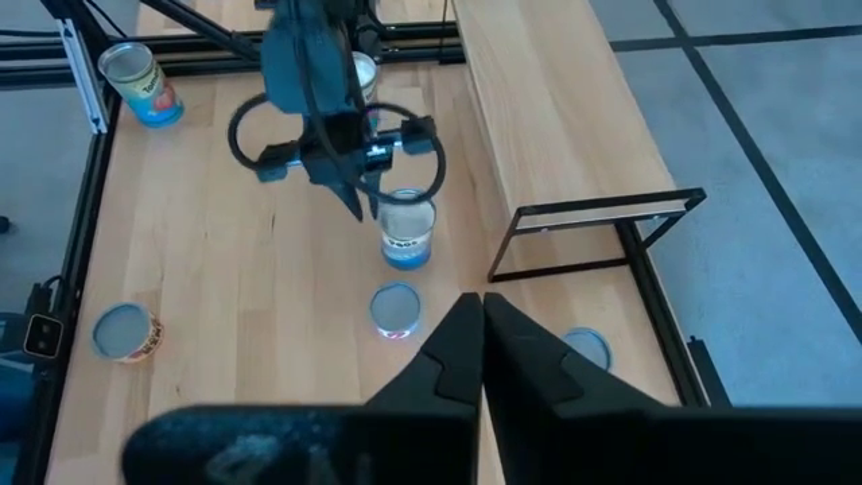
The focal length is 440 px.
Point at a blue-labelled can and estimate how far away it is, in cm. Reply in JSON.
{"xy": [132, 73], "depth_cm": 58.1}
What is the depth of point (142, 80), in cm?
58.8
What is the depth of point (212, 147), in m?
0.65
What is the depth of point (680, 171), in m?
1.72
